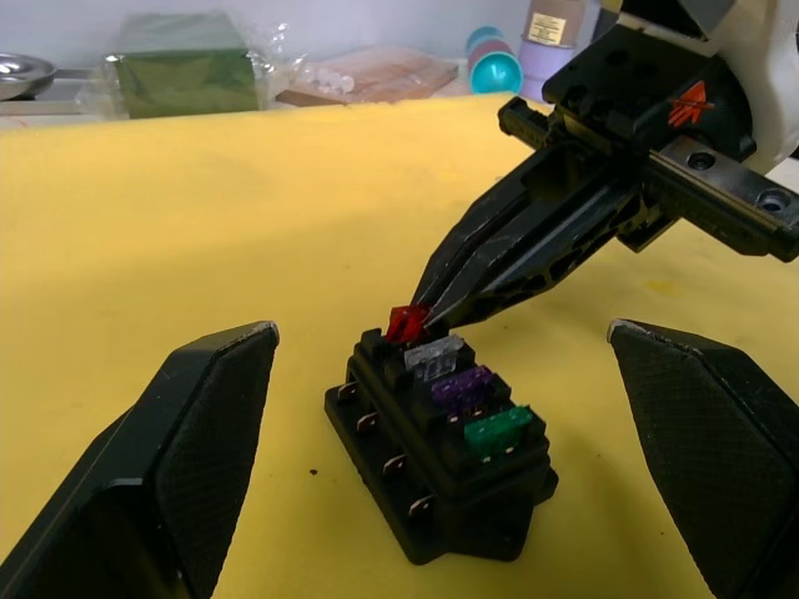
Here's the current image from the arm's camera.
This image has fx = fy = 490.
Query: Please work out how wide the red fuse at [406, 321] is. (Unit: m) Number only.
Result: 0.011
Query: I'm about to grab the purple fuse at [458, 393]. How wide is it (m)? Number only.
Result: 0.010
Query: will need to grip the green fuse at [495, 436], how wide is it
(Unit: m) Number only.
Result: 0.011
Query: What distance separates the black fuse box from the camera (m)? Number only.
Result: 0.128
